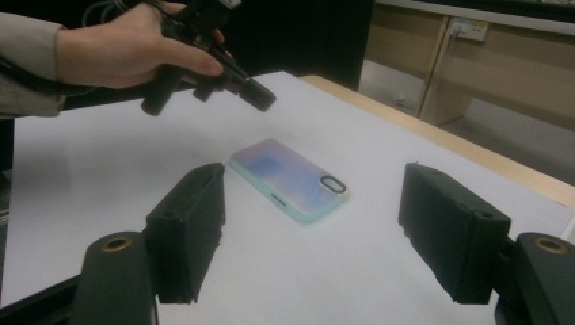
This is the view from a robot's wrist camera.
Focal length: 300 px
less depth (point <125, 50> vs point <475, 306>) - Point <475, 306>
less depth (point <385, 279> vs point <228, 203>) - Point <385, 279>
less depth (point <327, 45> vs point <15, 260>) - Point <15, 260>
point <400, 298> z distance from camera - 0.23 m
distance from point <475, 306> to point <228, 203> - 0.24 m
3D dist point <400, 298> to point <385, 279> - 0.02 m
